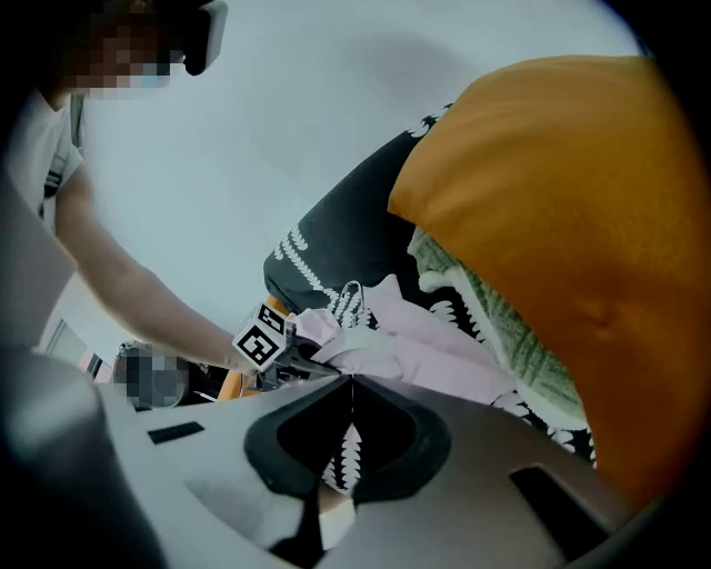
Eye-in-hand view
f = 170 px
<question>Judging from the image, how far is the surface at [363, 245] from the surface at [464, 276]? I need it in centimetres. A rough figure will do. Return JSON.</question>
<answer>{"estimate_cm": 28}</answer>
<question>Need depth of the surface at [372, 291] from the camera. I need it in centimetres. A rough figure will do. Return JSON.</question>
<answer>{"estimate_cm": 46}</answer>
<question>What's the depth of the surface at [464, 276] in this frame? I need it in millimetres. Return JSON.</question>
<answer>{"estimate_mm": 252}</answer>
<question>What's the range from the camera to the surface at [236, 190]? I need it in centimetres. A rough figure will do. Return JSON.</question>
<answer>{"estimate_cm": 50}</answer>
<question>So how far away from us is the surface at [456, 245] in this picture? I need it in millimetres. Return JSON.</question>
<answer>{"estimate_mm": 159}</answer>
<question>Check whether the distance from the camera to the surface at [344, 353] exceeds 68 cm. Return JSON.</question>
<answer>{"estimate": false}</answer>
